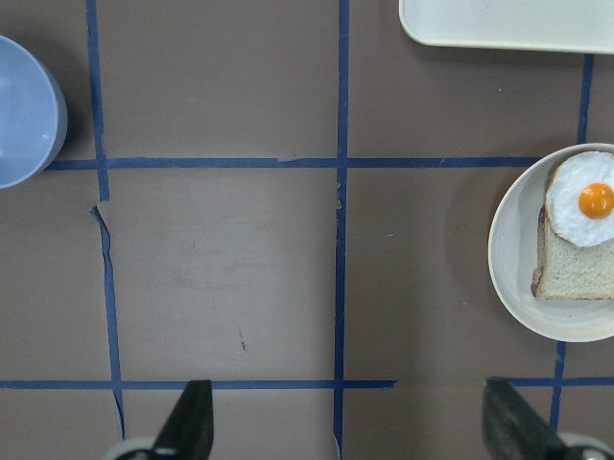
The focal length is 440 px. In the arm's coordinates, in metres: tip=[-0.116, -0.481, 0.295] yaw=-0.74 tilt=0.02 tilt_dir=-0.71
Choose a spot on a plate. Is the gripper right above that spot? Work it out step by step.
Plate: pixel (561, 320)
Spot straight below the gripper: (318, 254)
Offset right in the image ≈ 0.252 m
Offset up in the image ≈ -0.074 m
Image right, in the arm's axes = (cos(yaw), sin(yaw)) = (cos(-0.74), sin(-0.74)) = (0.738, -0.674)
Image up, in the arm's axes = (-sin(yaw), cos(yaw)) = (0.674, 0.738)
Move = offset right · image right + offset up · image up = 0.252 · (0.738, -0.674) + (-0.074) · (0.674, 0.738) = (0.136, -0.224) m
Goal = tip + move = (-0.116, -0.481) + (0.136, -0.224) = (0.020, -0.705) m
Length of the move = √(0.136² + (-0.224)²) = 0.262 m
Lined up (within 0.02 m)? 0.262 ≥ 0.02, so no
